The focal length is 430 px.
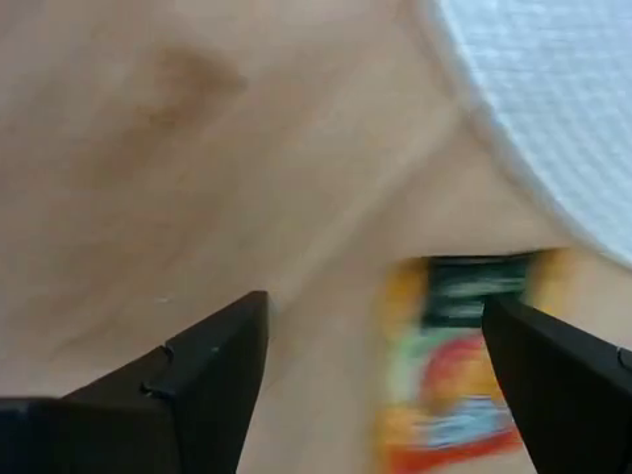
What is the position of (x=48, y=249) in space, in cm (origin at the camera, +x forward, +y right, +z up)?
(9.3, -5.6, -0.3)

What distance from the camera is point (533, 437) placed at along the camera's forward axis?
0.081 meters

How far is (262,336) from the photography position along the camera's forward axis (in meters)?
0.102

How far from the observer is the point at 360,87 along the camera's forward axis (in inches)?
4.01

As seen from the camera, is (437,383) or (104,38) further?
(437,383)

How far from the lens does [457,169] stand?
0.116 metres

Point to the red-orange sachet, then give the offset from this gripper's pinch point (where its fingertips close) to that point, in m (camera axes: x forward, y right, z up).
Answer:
[449, 348], offset (0.022, 0.024, -0.015)

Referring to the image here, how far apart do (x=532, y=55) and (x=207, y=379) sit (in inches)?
4.45

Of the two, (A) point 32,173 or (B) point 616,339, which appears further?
(B) point 616,339

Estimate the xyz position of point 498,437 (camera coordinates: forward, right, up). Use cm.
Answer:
(15.0, 6.7, -7.3)

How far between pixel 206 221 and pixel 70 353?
0.043 meters

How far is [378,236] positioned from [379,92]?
1.45 inches

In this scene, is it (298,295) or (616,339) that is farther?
(616,339)

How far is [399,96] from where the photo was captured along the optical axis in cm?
10.5

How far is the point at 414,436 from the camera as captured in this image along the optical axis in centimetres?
13.7

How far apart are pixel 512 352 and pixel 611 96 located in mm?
90

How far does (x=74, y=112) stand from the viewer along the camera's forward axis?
0.087 m

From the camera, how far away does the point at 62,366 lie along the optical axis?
100 millimetres
